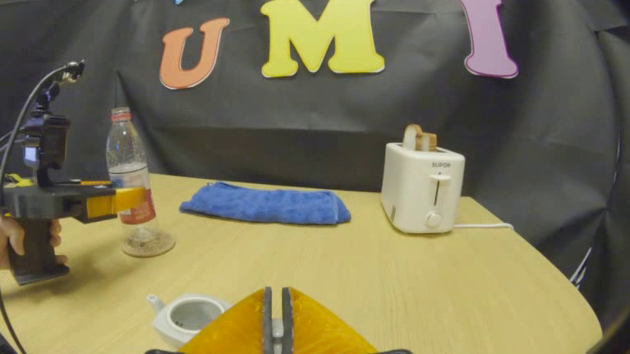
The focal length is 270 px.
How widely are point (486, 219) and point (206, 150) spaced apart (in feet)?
3.05

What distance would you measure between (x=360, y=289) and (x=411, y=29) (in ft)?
2.35

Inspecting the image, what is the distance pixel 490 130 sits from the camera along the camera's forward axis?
61.1cm

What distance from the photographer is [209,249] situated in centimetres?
38.7

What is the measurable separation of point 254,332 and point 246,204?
0.48 metres

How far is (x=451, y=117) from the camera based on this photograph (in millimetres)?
639

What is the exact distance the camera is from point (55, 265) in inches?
7.12

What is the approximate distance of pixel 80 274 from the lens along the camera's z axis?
0.24 metres

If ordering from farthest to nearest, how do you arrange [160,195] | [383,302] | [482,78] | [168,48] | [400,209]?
[168,48] → [160,195] → [482,78] → [400,209] → [383,302]

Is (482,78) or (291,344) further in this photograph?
(482,78)

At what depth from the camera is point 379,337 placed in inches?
8.49

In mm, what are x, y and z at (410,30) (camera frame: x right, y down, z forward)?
(276, -452, 609)

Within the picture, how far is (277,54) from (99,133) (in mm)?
1044

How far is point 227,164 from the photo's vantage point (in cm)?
92.6

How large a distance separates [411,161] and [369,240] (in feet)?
0.57

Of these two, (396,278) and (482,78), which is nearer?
(396,278)

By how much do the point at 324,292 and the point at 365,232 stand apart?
0.21 metres

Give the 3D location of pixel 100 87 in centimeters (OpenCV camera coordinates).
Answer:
(-108.8, -57.1, 101.3)

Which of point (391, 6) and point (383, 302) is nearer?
point (383, 302)

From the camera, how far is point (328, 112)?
75.4cm

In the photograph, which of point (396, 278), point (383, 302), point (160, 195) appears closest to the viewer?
point (383, 302)

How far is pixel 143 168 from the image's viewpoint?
31.3 cm

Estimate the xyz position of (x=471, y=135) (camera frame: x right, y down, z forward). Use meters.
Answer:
(0.424, -0.133, 0.636)
